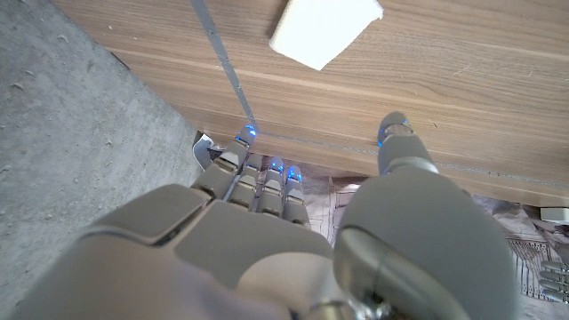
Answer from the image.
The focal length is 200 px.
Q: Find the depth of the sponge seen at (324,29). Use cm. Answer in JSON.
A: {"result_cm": 19.9}
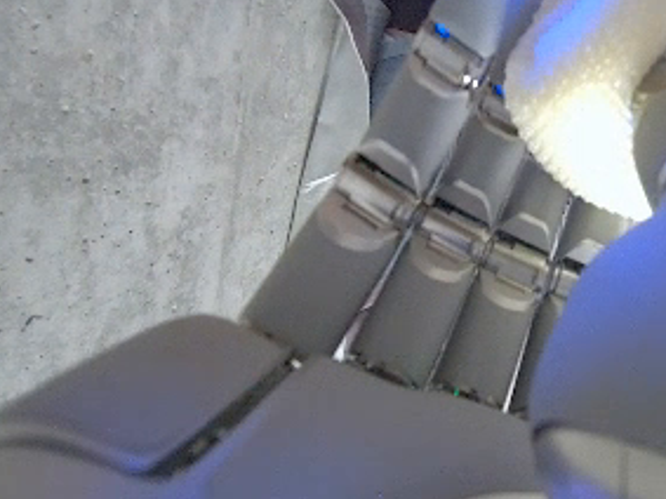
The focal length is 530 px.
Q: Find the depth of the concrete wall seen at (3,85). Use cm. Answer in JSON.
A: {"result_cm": 42.9}
